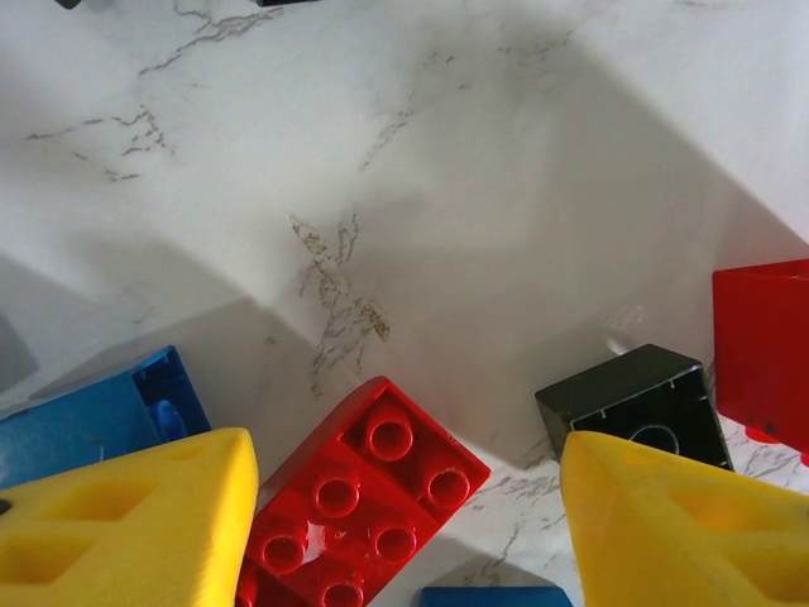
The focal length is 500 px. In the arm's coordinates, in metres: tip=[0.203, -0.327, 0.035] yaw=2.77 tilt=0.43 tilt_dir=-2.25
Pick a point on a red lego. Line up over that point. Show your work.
Red lego: pixel (374, 481)
Going straight down, the gripper lands at: (405, 446)
Error right in the image: about -0.007 m
Error up in the image: about -0.008 m
Image right, in the arm's axes = (cos(yaw), sin(yaw)) = (cos(2.77), sin(2.77)) = (-0.932, 0.363)
Image up, in the arm's axes = (-sin(yaw), cos(yaw)) = (-0.363, -0.932)
Move = error right * image right + error up * image up = -0.007 * (-0.932, 0.363) + (-0.008) * (-0.363, -0.932) = (0.009, 0.005) m
Goal = tip + move = (0.203, -0.327) + (0.009, 0.005) = (0.212, -0.322) m
Length of the move = sqrt(0.009^2 + 0.005^2) = 0.010 m
Lined up already (within 0.02 m)? 0.010 < 0.02, so yes
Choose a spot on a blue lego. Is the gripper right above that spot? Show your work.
Blue lego: pixel (103, 414)
Going straight down, the gripper lands at: (405, 446)
Error right in the image: about -0.054 m
Error up in the image: about 0.011 m
Image right, in the arm's axes = (cos(yaw), sin(yaw)) = (cos(2.77), sin(2.77)) = (-0.932, 0.363)
Image up, in the arm's axes = (-sin(yaw), cos(yaw)) = (-0.363, -0.932)
Move = error right * image right + error up * image up = -0.054 * (-0.932, 0.363) + 0.011 * (-0.363, -0.932) = (0.046, -0.030) m
Goal = tip + move = (0.203, -0.327) + (0.046, -0.030) = (0.249, -0.357) m
Length of the move = sqrt(0.046^2 + (-0.030)^2) = 0.055 m
Lined up (within 0.02 m)? 0.055 >= 0.02, so no
